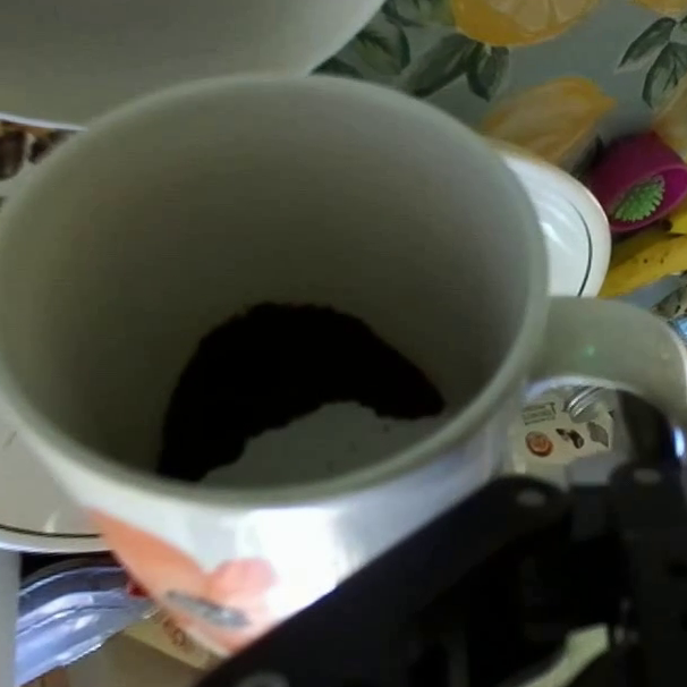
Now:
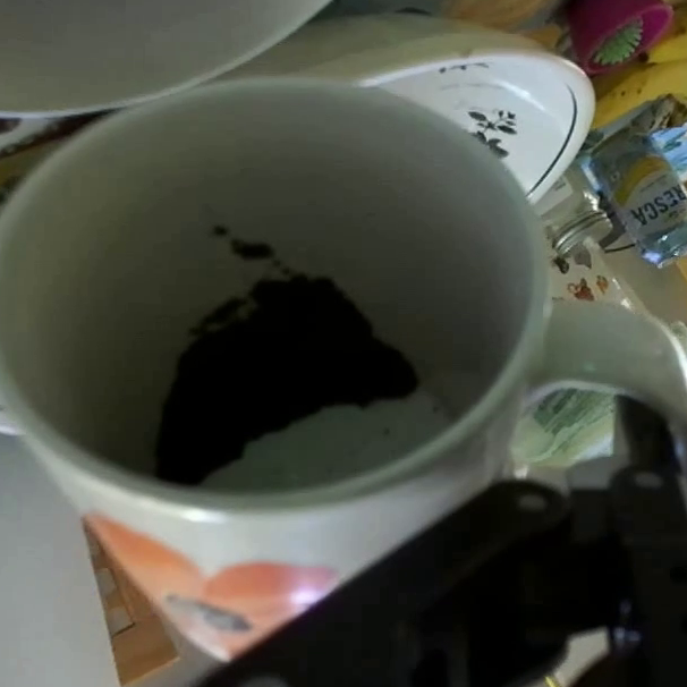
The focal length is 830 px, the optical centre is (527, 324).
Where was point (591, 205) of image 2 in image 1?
hidden
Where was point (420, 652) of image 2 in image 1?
on the gripper
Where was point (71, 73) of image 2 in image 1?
[62, 87]
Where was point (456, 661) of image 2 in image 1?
on the gripper
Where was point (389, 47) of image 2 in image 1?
hidden
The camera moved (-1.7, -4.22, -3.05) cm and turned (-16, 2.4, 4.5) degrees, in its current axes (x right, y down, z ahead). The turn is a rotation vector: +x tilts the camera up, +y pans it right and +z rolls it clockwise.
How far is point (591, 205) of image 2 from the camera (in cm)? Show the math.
In image 1: hidden, so can't triangulate
Depth ≈ 50.4 cm
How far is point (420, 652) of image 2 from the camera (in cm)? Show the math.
In image 1: it moves with the camera, so can't triangulate
Depth ≈ 9.4 cm
